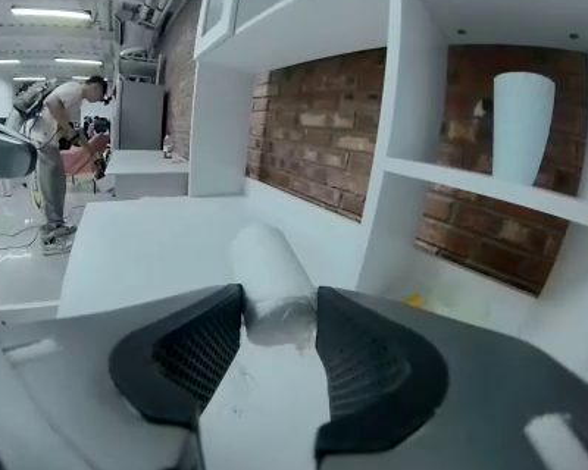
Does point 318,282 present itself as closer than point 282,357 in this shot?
No

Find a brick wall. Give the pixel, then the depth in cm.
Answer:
[321, 131], 64.6 cm

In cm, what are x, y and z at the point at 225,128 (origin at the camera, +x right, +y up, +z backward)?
(-26.2, 39.7, -75.0)

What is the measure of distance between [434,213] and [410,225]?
16.9cm

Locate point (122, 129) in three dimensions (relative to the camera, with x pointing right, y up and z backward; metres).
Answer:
(-1.929, 1.077, -1.886)

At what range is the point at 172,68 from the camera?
183.5 centimetres

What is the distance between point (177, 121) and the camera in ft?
5.96

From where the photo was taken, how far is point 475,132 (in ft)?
1.16

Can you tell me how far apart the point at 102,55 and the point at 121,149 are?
154.77 inches

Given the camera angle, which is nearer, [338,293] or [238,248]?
[338,293]

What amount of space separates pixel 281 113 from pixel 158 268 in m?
0.68

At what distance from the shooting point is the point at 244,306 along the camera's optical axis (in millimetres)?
109

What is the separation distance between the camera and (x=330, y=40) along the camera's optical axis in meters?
0.38

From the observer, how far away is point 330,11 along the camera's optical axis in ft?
0.84

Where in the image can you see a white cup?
(522,128)

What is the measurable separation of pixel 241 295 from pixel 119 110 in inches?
111.70

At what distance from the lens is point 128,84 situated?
1.69 metres

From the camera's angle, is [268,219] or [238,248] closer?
[238,248]

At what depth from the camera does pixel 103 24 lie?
1.92 metres
